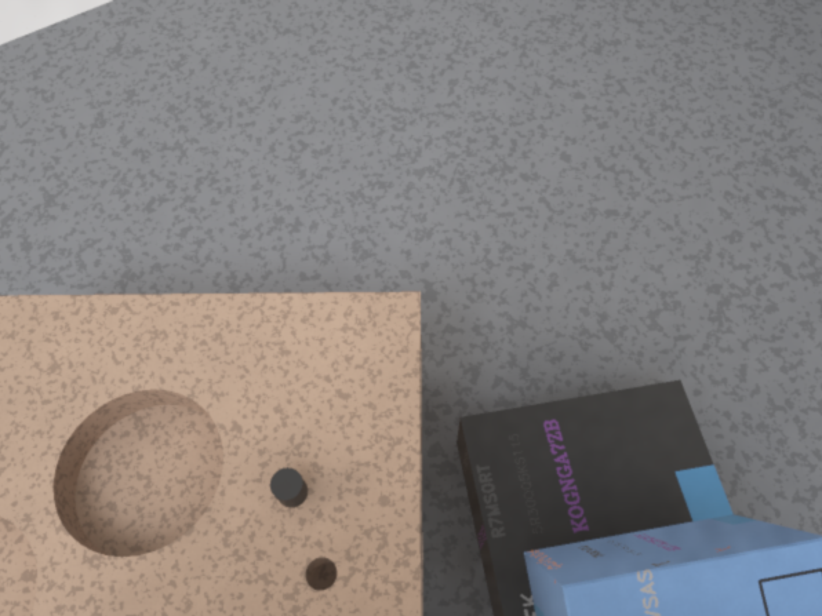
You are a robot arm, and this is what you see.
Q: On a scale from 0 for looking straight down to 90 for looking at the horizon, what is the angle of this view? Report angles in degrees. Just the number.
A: 29
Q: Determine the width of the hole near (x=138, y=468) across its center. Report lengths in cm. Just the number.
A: 4.5
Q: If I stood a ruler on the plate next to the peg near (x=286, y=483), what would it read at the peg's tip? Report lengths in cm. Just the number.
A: 0.9
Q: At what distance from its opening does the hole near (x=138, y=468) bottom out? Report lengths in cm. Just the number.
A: 1.2
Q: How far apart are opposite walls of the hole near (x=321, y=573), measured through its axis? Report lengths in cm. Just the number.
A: 0.8
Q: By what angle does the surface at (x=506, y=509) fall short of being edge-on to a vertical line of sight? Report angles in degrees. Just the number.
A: 90
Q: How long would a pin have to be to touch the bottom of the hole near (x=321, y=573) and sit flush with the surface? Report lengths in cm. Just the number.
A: 1.1
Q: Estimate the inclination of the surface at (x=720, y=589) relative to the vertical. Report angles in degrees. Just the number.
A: 72
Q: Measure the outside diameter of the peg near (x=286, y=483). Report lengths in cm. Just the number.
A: 0.8
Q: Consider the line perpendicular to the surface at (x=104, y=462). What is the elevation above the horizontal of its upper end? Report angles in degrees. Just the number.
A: 90
